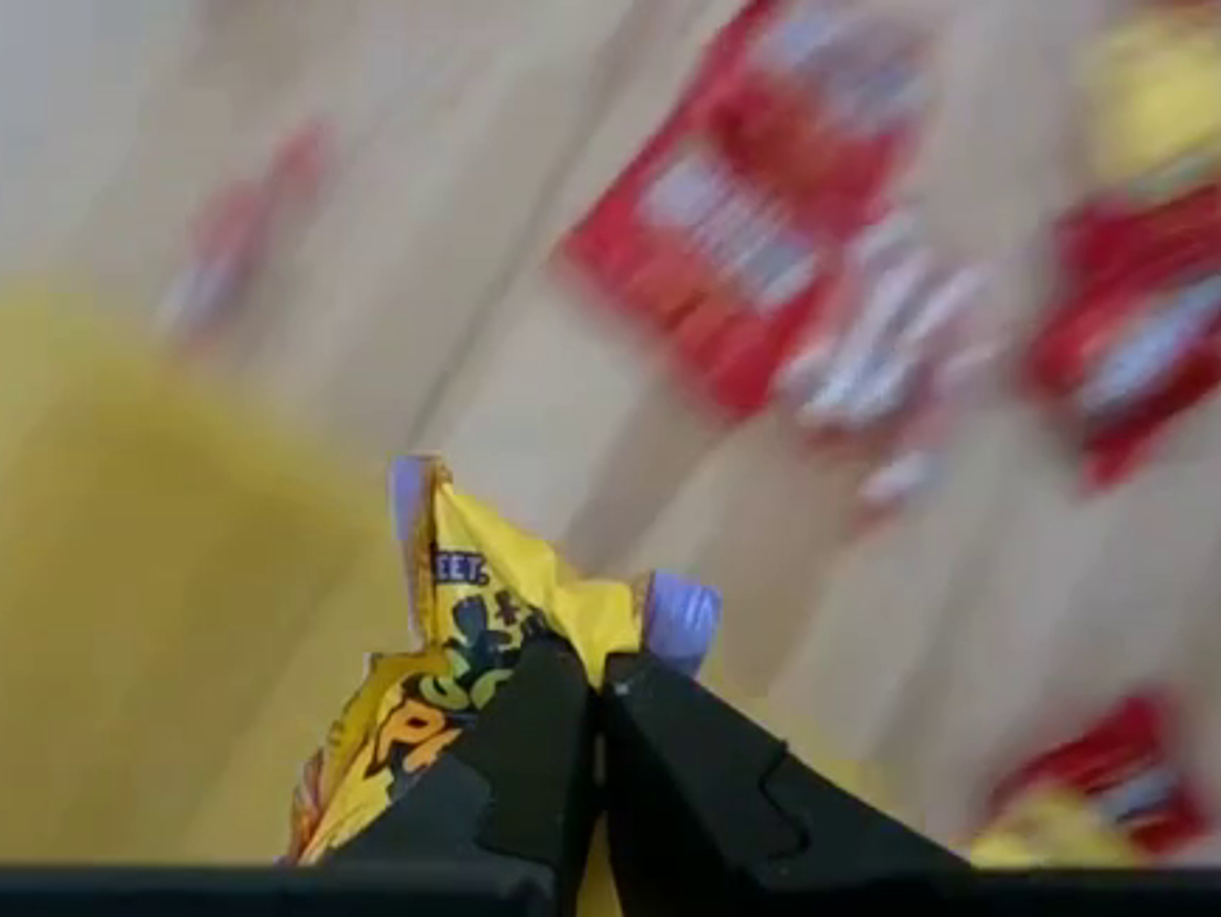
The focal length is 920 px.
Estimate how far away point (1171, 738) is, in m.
0.329
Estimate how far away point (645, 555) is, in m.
0.286
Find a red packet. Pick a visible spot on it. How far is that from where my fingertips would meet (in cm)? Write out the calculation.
Where the fingertips would meet: at (590, 674), depth ≈ 11.0 cm
Red packet: at (1121, 769), depth ≈ 32.1 cm
Forward = object depth - fingertip depth = 32.1 - 11.0 = 21.1 cm
Right of the fingertips ≈ 20.9 cm
Down from the fingertips ≈ 7.2 cm
Straight-line distance = sqrt(forward^2 + right^2 + down^2) = sqrt(21.1^2 + 20.9^2 + 7.2^2) = 30.6 cm
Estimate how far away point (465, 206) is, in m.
0.276
